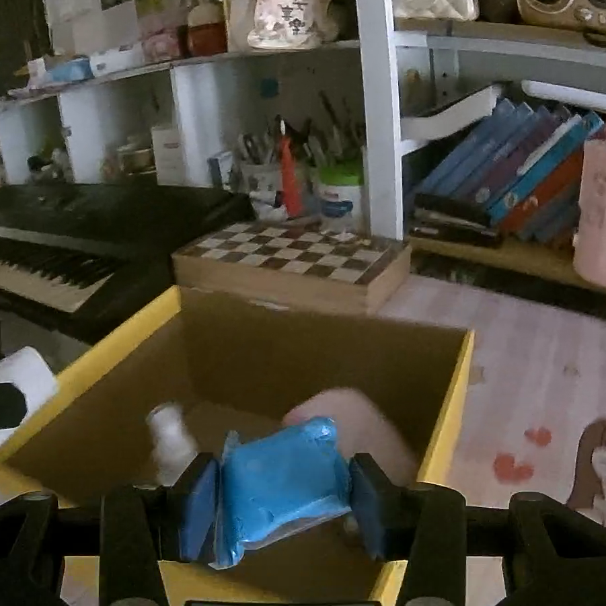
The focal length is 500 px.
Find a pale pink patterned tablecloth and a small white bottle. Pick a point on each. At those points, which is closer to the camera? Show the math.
Pale pink patterned tablecloth: pixel (602, 382), depth ~ 42.1 cm
Small white bottle: pixel (171, 433), depth ~ 26.2 cm
Comparison: 26.2 < 42.1
Closer: small white bottle
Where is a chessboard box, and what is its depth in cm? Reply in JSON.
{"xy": [292, 260], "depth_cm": 59.9}
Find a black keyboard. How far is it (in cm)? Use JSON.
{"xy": [77, 240], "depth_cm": 80.2}
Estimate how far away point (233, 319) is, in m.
0.390
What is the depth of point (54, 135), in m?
1.282
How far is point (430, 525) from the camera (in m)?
0.078
